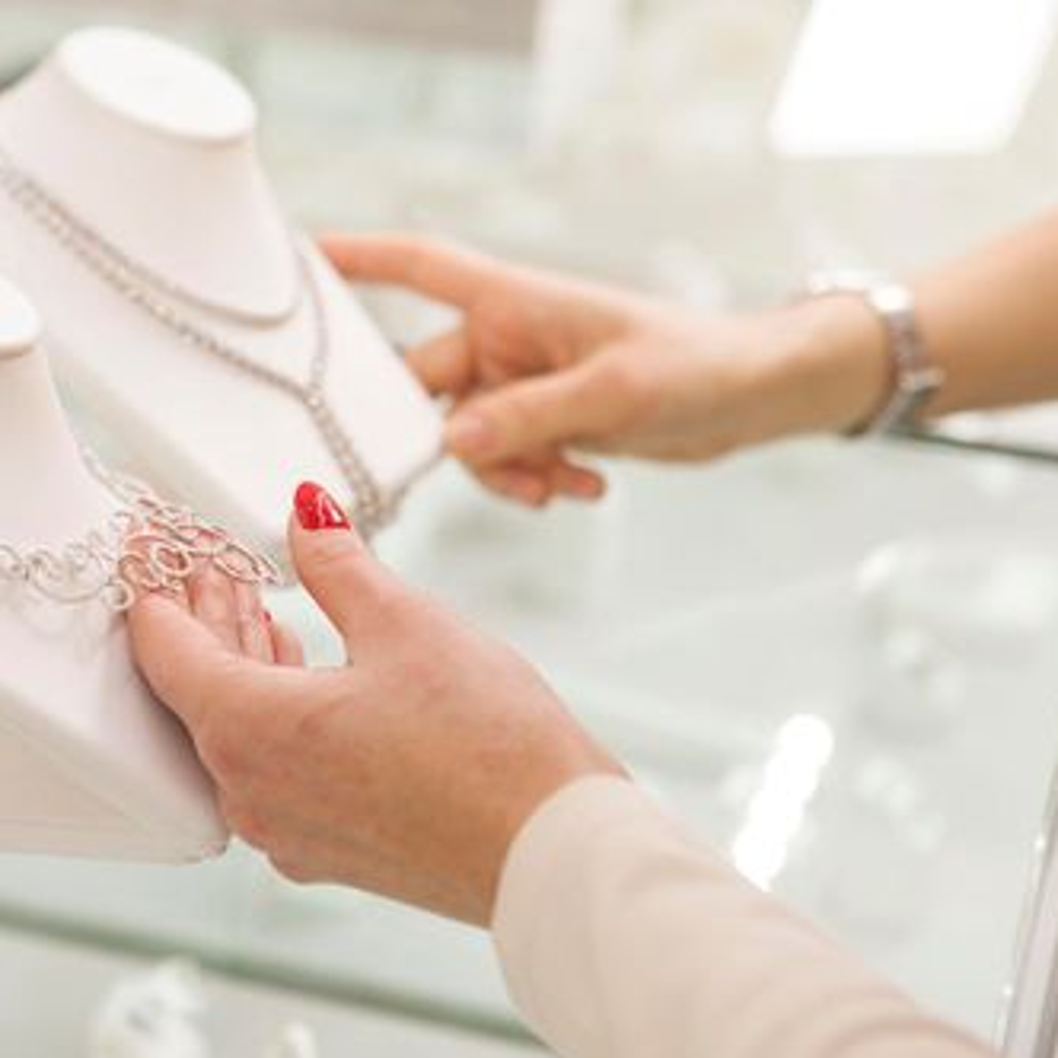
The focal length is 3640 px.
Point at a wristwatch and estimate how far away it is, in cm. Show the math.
Pixel: (903, 345)
Edges: (862, 272), (916, 422)
Span in pixels = √((916 - 862)² + (422 - 272)²) = 159 px
Real span ≈ 5.8 cm
Depth = focal length × real span / span in pixels = 3640 × 5.8 / 159 = 132.8 cm
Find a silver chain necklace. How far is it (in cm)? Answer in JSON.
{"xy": [43, 568], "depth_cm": 102.5}
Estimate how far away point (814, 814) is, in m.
1.403
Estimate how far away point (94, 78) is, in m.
1.161
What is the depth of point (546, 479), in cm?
132.0
